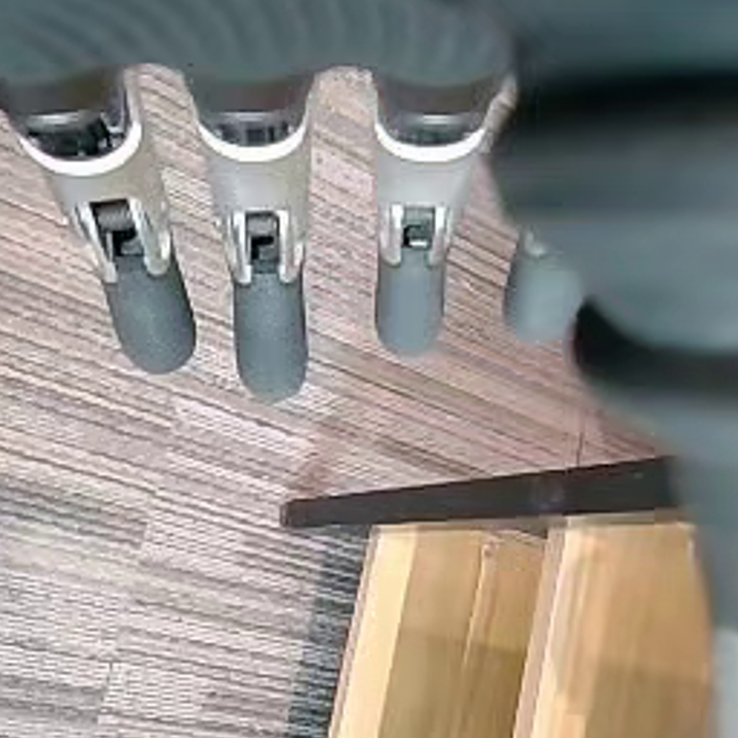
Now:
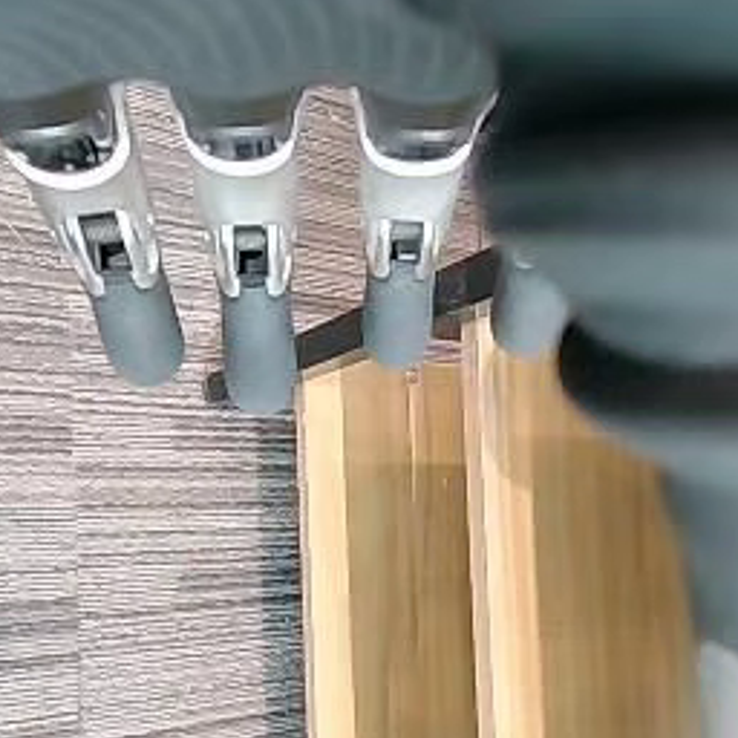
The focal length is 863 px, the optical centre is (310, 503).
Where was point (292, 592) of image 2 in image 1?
[316, 735]
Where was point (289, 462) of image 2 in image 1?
[345, 603]
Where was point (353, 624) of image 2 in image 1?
out of view
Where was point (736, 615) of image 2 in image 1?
on the gripper
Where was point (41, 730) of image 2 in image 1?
out of view
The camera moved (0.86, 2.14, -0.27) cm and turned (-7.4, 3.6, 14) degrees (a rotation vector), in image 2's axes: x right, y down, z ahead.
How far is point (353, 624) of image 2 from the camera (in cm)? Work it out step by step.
In image 1: out of view, so can't triangulate
Estimated depth ~ 58.2 cm
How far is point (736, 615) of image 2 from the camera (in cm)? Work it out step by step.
In image 1: it moves with the camera, so can't triangulate
Estimated depth ~ 6.6 cm
